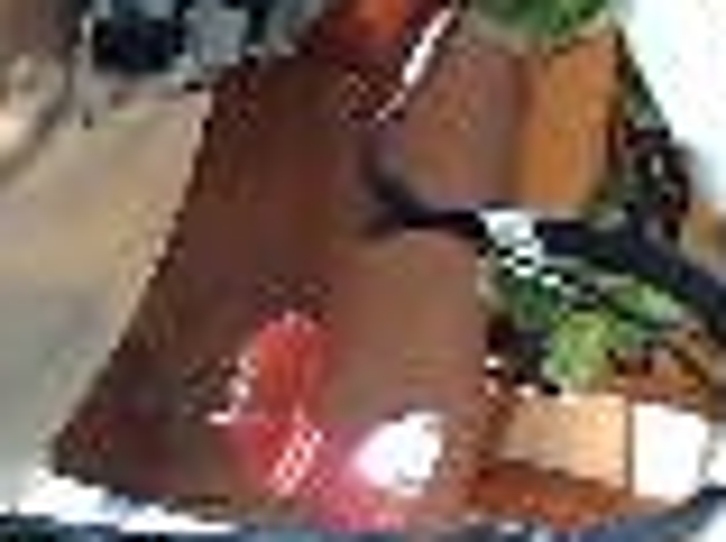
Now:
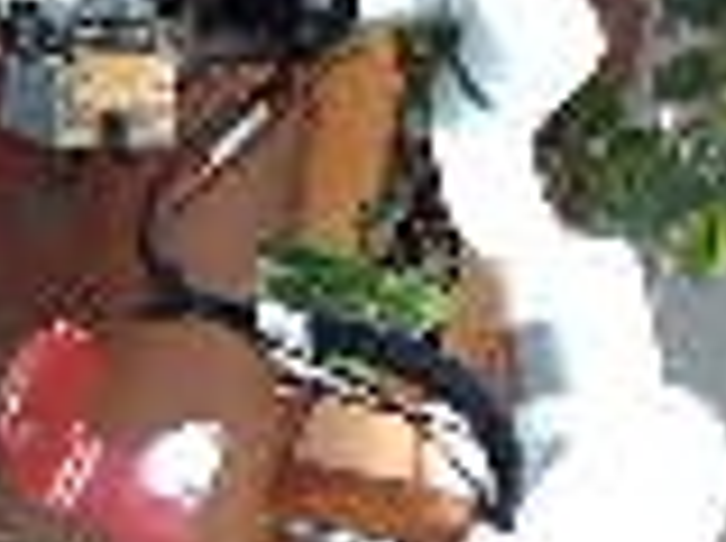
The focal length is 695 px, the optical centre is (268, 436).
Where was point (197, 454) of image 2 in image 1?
[412, 445]
